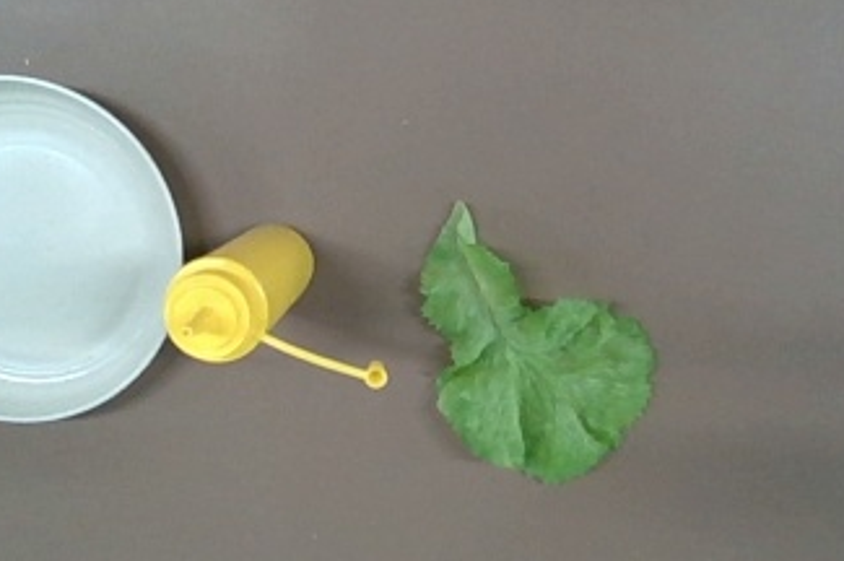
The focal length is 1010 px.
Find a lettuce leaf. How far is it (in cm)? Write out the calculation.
Position in the image: (544, 388)
Opposite edges: (424, 298), (621, 433)
Span in the image = sqrt((621 - 424)^2 + (433 - 298)^2) = 239 px
Actual span: about 14.0 cm
Depth = focal length * actual span / span in the image = 1010 * 14.0 / 239 = 59.2 cm
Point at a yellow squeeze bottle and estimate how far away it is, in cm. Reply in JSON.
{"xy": [227, 297], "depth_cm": 43.6}
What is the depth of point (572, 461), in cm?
58.0
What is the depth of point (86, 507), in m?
0.612
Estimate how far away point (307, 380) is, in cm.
59.5
